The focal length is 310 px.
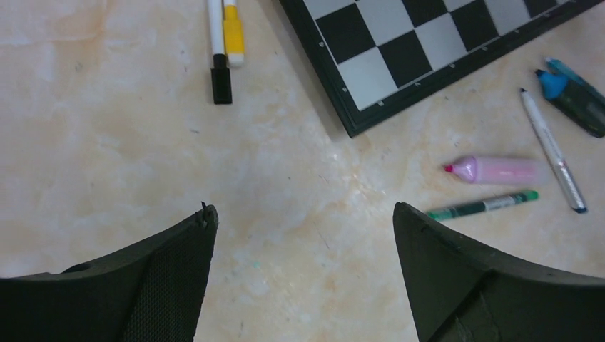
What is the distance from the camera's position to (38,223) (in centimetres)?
19.4

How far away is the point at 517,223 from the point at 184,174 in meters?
0.290

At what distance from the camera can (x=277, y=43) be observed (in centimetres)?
23.1

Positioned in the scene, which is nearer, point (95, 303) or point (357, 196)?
point (95, 303)

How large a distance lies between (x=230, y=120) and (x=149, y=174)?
0.219 ft

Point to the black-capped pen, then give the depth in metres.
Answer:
(217, 50), 0.212 metres

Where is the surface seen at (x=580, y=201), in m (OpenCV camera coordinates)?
(0.256, 0.028, 0.286)

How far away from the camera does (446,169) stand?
0.255 m

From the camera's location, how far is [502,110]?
27.8 centimetres

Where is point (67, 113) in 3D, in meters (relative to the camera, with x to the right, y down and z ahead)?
(-0.157, -0.037, 0.199)

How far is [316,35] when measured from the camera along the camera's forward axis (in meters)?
0.217

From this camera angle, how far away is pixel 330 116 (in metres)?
0.240

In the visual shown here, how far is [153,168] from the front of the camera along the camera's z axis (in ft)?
0.690

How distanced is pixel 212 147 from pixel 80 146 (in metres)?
0.084

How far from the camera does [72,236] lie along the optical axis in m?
0.198

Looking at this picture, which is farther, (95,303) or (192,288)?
(192,288)

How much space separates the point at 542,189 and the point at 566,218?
1.55 inches

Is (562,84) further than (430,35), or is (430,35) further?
(562,84)
